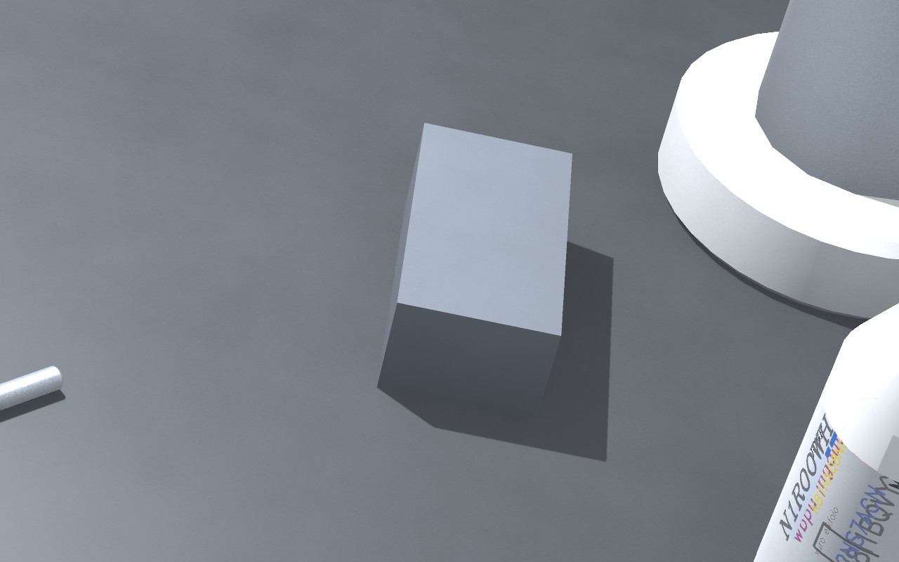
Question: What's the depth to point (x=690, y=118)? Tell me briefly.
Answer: In this image, the depth of point (x=690, y=118) is roughly 812 mm.

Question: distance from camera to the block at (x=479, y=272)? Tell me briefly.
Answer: The range from the camera to the block at (x=479, y=272) is 718 mm.

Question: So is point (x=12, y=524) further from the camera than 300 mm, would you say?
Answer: yes

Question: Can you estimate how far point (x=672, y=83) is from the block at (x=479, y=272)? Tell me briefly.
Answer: Measured point to point, the block at (x=479, y=272) and point (x=672, y=83) are 204 mm apart.

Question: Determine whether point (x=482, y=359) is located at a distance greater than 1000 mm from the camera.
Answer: no

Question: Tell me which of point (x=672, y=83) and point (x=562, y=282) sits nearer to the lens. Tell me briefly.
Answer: Looking at point (x=672, y=83) and point (x=562, y=282), what sits nearer the lens is point (x=562, y=282).

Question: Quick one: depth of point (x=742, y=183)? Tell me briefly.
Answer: In camera coordinates, point (x=742, y=183) has a depth of 787 mm.

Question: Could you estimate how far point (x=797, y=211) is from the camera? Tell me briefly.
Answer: The camera is separated from point (x=797, y=211) by 779 mm.

